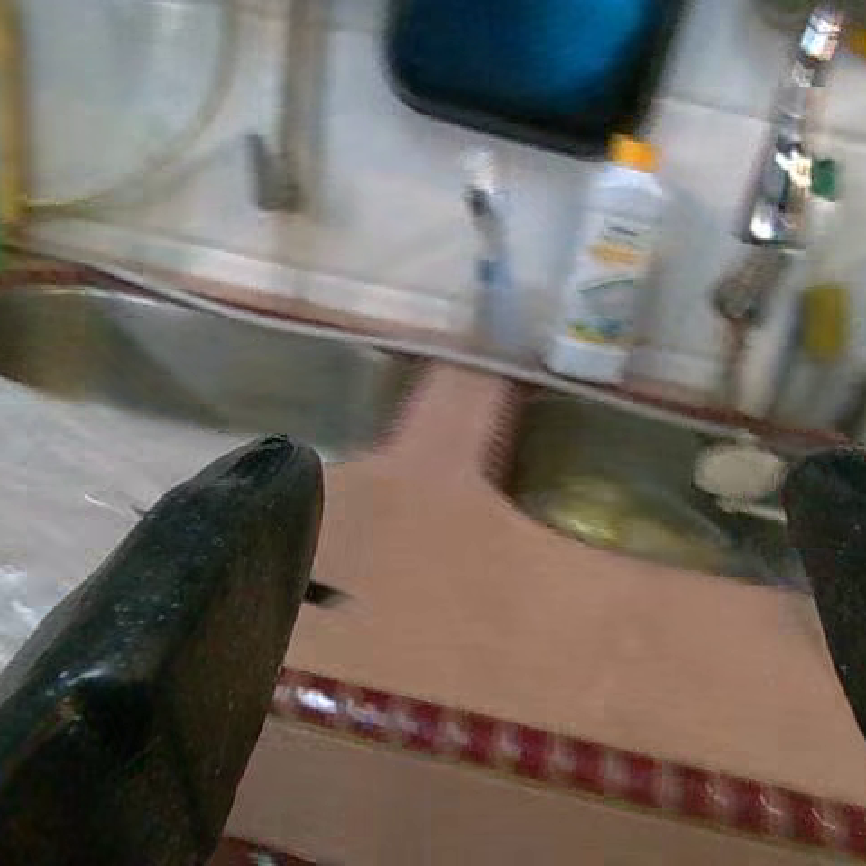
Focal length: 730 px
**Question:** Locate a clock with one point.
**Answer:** I can't tell, because I don't see any clock.

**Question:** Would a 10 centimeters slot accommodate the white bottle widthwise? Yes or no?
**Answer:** Yes.

